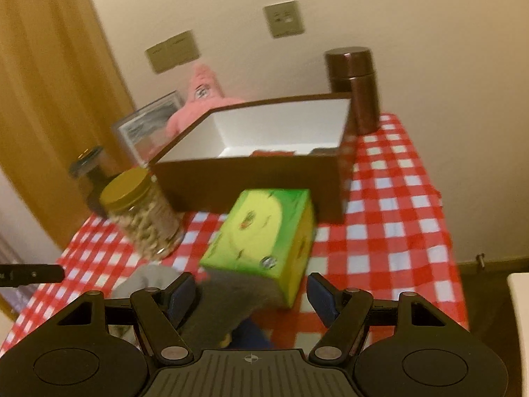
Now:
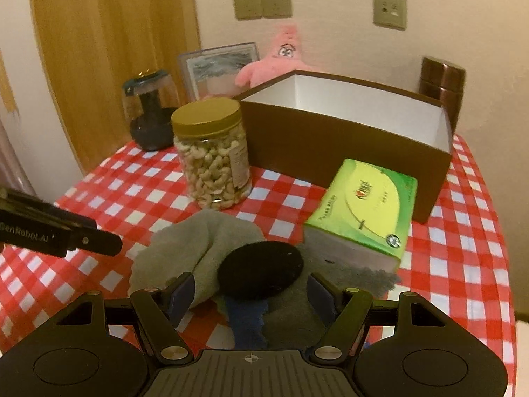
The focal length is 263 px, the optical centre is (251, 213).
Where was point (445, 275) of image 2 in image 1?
[366, 271]
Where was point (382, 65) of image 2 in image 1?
[293, 73]
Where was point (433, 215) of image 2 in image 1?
[351, 212]
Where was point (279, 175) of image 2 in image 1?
[207, 215]
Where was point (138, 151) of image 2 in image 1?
[99, 220]
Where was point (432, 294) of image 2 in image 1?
hidden
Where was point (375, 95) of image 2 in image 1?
[284, 109]
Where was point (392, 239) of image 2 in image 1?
[266, 261]
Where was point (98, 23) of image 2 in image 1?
[36, 119]
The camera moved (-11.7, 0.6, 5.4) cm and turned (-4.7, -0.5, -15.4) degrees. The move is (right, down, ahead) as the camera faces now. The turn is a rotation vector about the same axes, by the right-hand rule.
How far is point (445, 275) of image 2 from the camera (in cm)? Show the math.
In image 1: (366, 271)
Lens distortion: too large to triangulate
Estimated depth ≈ 25.5 cm
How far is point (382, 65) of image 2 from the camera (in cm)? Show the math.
In image 1: (293, 73)
Lens distortion: too large to triangulate
Estimated depth ≈ 52.8 cm
